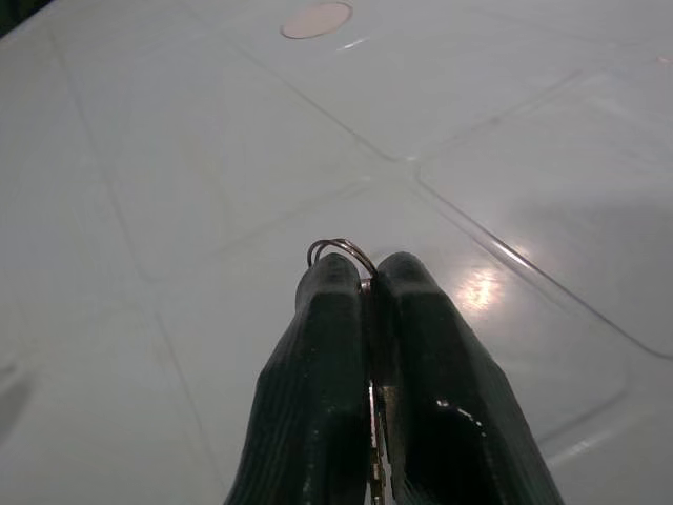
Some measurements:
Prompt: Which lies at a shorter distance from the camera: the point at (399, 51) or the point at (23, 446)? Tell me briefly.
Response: The point at (23, 446) is closer.

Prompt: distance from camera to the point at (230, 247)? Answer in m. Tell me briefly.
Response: Roughly 0.160 meters.

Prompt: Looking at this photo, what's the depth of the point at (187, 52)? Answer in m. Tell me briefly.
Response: Around 0.292 meters.

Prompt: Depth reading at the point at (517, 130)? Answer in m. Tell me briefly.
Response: Depth: 0.162 meters.

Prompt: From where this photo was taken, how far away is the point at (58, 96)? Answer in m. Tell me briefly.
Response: I'd estimate 0.299 meters.

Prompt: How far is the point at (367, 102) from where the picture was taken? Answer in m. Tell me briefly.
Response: 0.199 meters.

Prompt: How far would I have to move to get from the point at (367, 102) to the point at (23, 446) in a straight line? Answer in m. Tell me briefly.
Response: Close to 0.184 meters.

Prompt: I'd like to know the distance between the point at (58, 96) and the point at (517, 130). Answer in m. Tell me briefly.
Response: Best guess: 0.308 meters.

